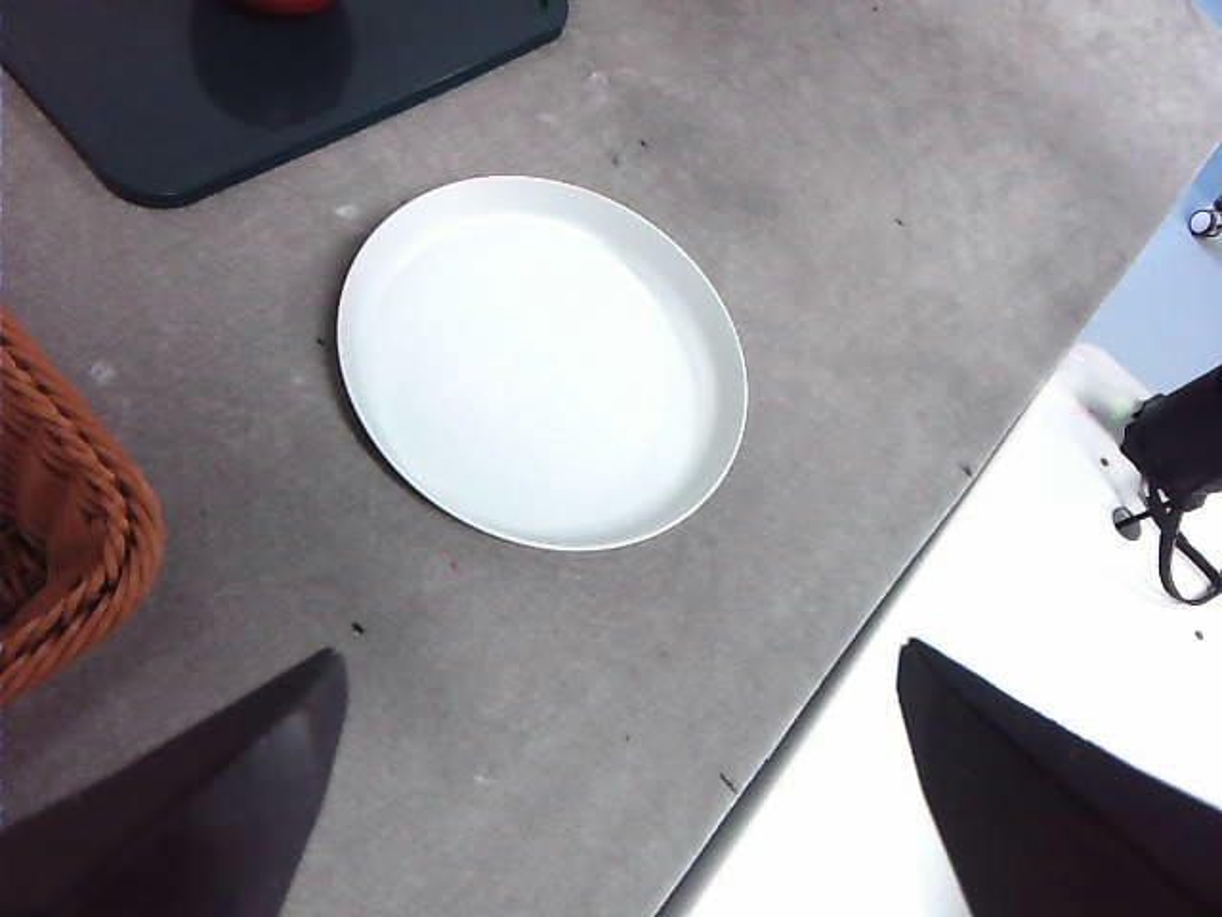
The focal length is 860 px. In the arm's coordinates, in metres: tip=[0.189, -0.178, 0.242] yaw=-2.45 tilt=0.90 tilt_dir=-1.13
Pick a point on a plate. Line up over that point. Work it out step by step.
Plate: pixel (539, 360)
Spot straight below the gripper: (447, 834)
Gap right in the image ≈ 0.021 m
Gap up in the image ≈ 0.198 m
Image right, in the arm's axes = (cos(yaw), sin(yaw)) = (cos(-2.45), sin(-2.45)) = (-0.770, -0.638)
Image up, in the arm's axes = (-sin(yaw), cos(yaw)) = (0.638, -0.770)
Move = gap right × image right + gap up × image up = 0.021 × (-0.770, -0.638) + 0.198 × (0.638, -0.770) = (0.110, -0.166) m
Goal = tip + move = (0.189, -0.178) + (0.110, -0.166) = (0.299, -0.344) m
Distance to move = √(0.110² + (-0.166)²) = 0.199 m
Lined up to begin with (within 0.02 m)? 0.199 ≥ 0.02, so no
